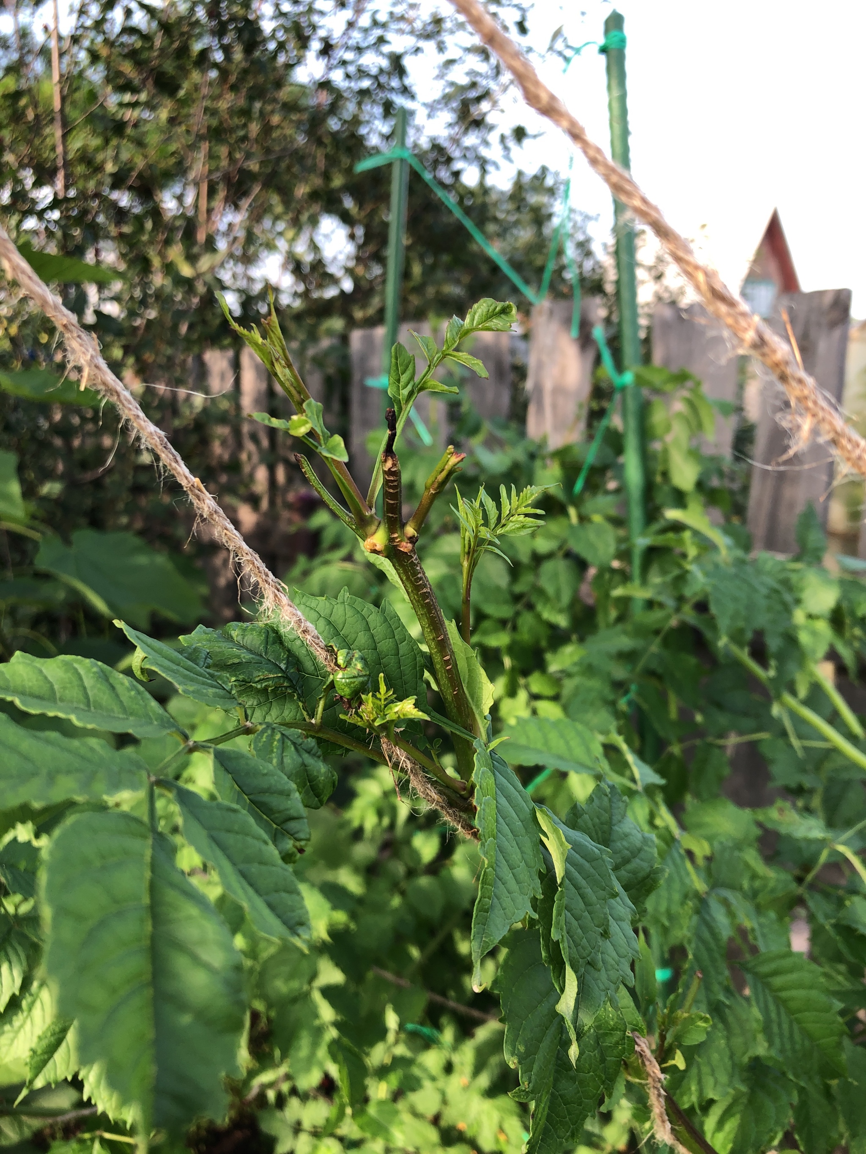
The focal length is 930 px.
depth of the green plant stem at [439, 653]
about 289 mm
Measure the width of the green plastic-coated stake at [625, 293] from the image.
about 12 mm
Width across the weathered fence plank at [774, 438], please.
about 89 mm
Hey, how wide's the serrated green leaf at [141, 969]?
about 43 mm
the green plant stem at [439, 653], width
about 7 mm
Camera distance of the weathered fence plank at [774, 438]?
about 1047 mm
